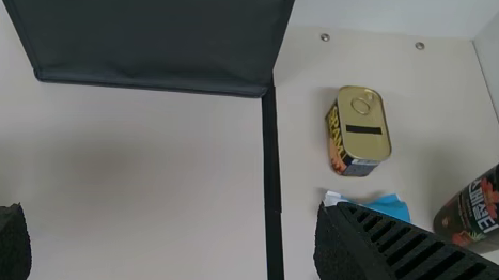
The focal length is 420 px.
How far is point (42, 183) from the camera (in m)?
0.466
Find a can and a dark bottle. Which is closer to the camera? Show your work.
Can: at (359, 145), depth ≈ 46.3 cm
Dark bottle: at (497, 213), depth ≈ 38.2 cm
Comparison: 38.2 < 46.3
Answer: dark bottle
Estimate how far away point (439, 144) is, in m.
0.526
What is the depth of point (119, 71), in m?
0.513
